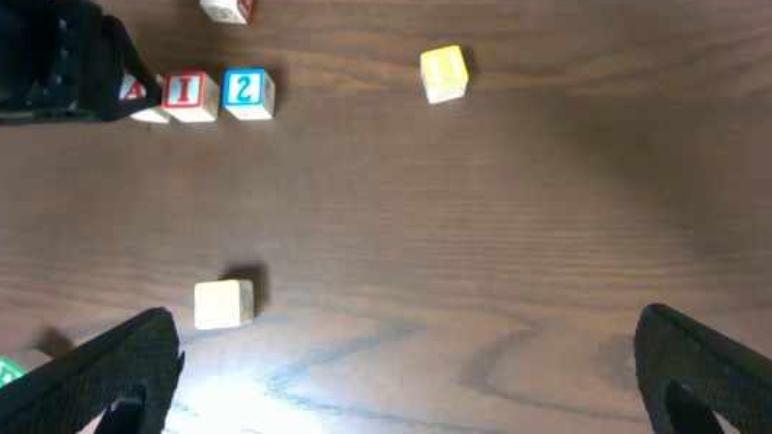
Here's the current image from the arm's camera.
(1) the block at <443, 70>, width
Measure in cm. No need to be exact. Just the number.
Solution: 3
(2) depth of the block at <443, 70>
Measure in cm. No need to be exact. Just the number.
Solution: 35
